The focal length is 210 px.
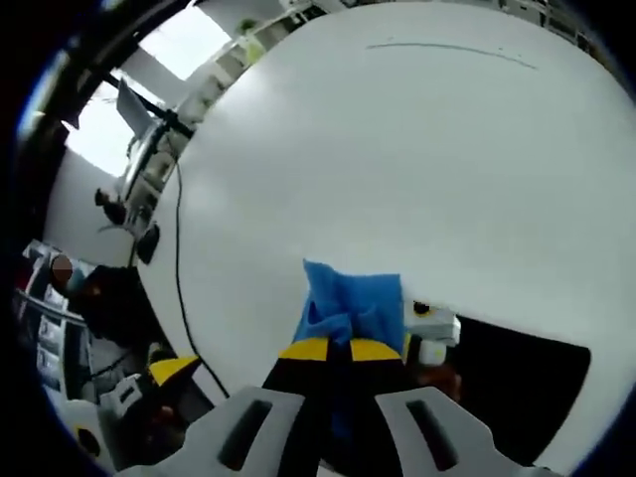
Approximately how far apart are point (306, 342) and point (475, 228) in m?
0.129

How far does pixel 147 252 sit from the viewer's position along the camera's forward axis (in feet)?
1.076

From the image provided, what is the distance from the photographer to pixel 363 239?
0.151 m

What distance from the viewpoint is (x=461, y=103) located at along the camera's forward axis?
0.474 feet

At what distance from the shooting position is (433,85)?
0.538 feet

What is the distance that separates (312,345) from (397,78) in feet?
0.935

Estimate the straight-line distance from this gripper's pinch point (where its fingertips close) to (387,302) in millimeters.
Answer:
34

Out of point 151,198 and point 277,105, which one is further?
point 151,198

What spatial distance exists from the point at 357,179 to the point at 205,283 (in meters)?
0.207

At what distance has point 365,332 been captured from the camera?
0.105m

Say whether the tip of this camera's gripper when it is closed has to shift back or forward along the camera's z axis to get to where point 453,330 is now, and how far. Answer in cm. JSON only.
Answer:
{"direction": "back", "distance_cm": 2.5}

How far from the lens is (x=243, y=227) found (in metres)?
0.212

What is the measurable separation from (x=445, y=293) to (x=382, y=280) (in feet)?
0.147

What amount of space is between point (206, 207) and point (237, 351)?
204 millimetres

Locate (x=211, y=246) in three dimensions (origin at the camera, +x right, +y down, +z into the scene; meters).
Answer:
(-0.145, 0.005, 0.231)

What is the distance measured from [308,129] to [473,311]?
0.236m

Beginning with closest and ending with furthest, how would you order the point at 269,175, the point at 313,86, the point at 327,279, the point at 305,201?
1. the point at 327,279
2. the point at 305,201
3. the point at 269,175
4. the point at 313,86

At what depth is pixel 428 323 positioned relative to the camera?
0.359 ft

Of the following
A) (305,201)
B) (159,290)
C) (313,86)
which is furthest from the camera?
(159,290)

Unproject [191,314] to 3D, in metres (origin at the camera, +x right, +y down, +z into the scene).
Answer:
(-0.179, 0.094, 0.220)

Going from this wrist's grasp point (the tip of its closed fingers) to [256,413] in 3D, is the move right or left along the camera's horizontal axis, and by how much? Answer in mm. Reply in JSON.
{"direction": "left", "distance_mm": 34}

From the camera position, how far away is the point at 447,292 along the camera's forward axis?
116 mm

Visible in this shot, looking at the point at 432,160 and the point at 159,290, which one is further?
the point at 159,290

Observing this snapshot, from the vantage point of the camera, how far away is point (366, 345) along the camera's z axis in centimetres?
9.4

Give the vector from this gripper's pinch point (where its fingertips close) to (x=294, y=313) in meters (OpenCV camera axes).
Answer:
(-0.038, 0.001, 0.030)

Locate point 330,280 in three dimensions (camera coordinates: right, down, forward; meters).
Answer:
(0.001, 0.022, 0.120)

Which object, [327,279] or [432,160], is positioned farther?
[432,160]
